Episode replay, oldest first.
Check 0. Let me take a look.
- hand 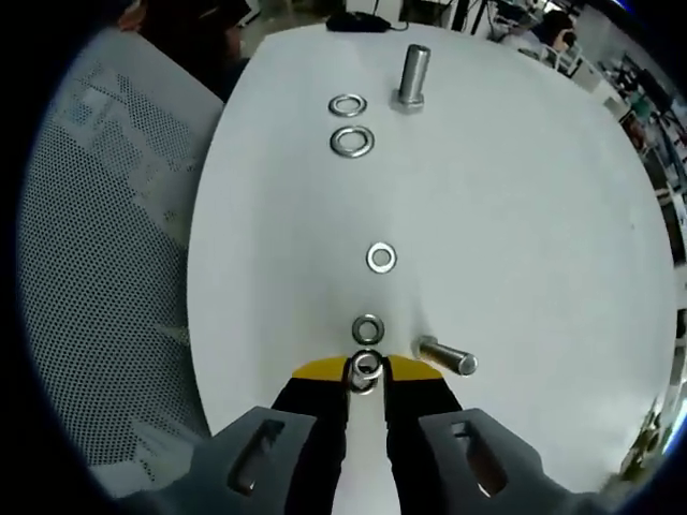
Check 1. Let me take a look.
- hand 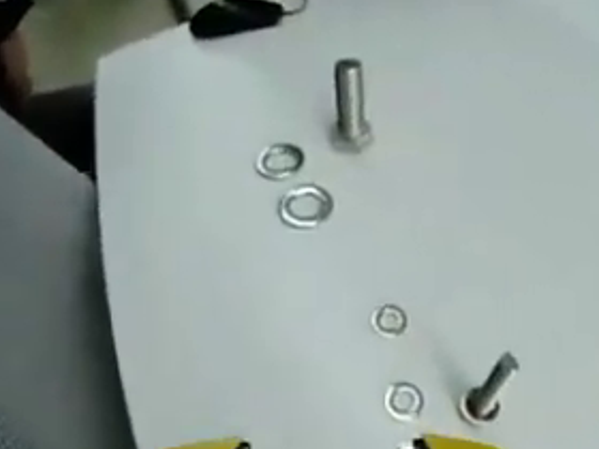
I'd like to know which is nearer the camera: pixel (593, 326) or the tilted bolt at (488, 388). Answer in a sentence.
Looking at pixel (593, 326) and the tilted bolt at (488, 388), what sits nearer the lens is the tilted bolt at (488, 388).
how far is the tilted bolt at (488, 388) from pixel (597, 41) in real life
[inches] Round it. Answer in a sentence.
Taking depth into account, pixel (597, 41) and the tilted bolt at (488, 388) are 19 inches apart.
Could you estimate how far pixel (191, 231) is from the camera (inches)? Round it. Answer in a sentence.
The camera is separated from pixel (191, 231) by 12 inches.
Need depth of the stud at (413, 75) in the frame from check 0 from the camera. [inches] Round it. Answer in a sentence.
The photo places the stud at (413, 75) in the frame from check 0 at a depth of 5 inches.
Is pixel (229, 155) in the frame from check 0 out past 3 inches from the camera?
Yes.
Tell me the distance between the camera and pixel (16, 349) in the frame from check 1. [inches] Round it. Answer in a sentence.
The z-distance from the camera to pixel (16, 349) in the frame from check 1 is 8 inches.
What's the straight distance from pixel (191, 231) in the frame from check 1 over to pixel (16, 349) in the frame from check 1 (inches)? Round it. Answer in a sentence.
Taking depth into account, pixel (191, 231) in the frame from check 1 and pixel (16, 349) in the frame from check 1 are 5 inches apart.
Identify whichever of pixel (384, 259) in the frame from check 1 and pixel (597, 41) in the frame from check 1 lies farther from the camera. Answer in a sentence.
Ranking pixel (384, 259) in the frame from check 1 and pixel (597, 41) in the frame from check 1 by depth, the farther comes out as pixel (597, 41) in the frame from check 1.
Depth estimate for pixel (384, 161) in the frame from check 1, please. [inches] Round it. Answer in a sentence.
Pixel (384, 161) in the frame from check 1 is at a depth of 12 inches.
